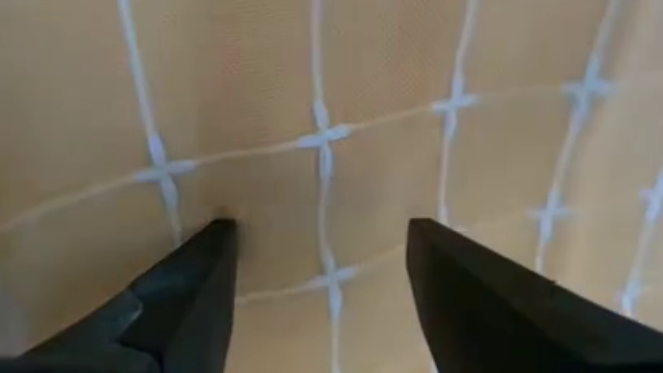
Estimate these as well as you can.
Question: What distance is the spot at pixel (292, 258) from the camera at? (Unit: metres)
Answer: around 0.113 metres

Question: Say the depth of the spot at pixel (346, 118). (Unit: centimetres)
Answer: around 10.4 centimetres

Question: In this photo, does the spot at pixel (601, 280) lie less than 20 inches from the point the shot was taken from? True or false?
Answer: true

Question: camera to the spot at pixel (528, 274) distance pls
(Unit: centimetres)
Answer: around 8.3 centimetres

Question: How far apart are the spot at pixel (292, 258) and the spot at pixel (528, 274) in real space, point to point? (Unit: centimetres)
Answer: around 4.8 centimetres

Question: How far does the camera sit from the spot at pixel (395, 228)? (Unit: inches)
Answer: around 4.8 inches

